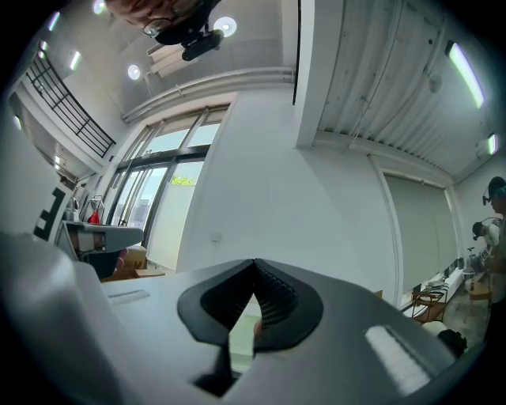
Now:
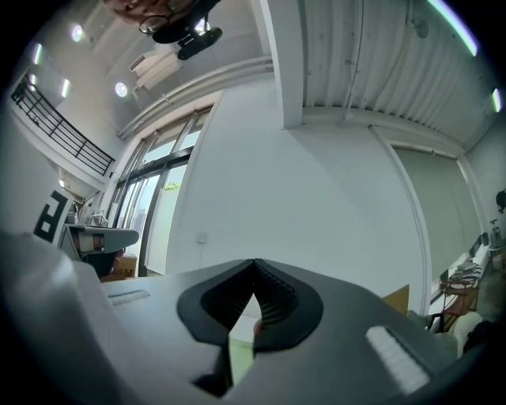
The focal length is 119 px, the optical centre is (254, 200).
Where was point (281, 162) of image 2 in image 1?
[290, 179]
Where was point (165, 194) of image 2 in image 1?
[172, 188]
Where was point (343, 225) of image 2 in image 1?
[334, 237]
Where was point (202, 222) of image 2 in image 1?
[217, 223]
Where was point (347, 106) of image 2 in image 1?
[353, 135]
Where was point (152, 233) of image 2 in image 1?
[156, 226]
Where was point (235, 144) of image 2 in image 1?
[250, 154]
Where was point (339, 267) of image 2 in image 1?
[328, 269]
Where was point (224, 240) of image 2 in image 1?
[238, 241]
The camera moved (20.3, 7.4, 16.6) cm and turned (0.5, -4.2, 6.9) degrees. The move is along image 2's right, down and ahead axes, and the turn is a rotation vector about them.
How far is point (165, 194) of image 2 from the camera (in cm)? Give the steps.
Match in image 1: (172, 188)
Lens distortion: too large to triangulate
Depth by eye ≈ 169.9 cm
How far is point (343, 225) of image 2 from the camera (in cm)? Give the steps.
Match in image 1: (334, 237)
Lens distortion: too large to triangulate
Depth by eye ≈ 71.0 cm
